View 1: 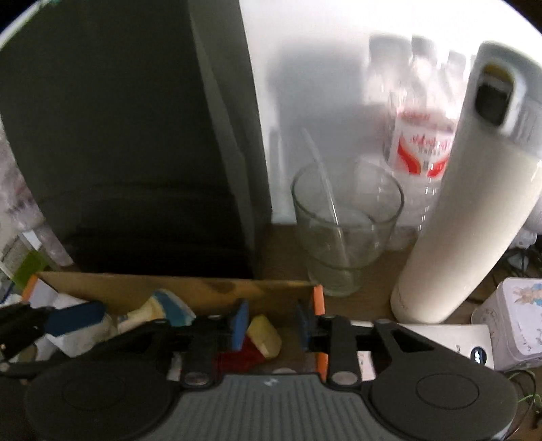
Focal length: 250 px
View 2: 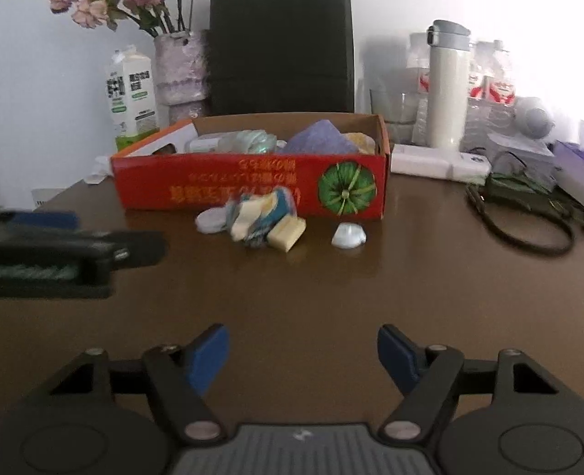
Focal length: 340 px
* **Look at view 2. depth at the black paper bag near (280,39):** 50.4 cm
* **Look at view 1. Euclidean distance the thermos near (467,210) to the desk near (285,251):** 19.9 cm
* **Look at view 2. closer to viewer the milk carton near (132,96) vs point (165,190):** Point (165,190)
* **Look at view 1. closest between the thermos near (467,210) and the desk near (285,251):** The thermos
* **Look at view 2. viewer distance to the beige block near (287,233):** 30.2 cm
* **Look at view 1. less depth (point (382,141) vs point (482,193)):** Point (482,193)
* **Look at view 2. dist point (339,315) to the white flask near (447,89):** 39.7 cm
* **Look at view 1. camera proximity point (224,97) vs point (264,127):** Point (224,97)
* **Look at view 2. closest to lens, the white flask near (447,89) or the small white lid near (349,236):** The small white lid
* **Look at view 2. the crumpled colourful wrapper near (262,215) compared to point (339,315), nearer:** Point (339,315)
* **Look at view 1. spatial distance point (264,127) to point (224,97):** 11.8 cm
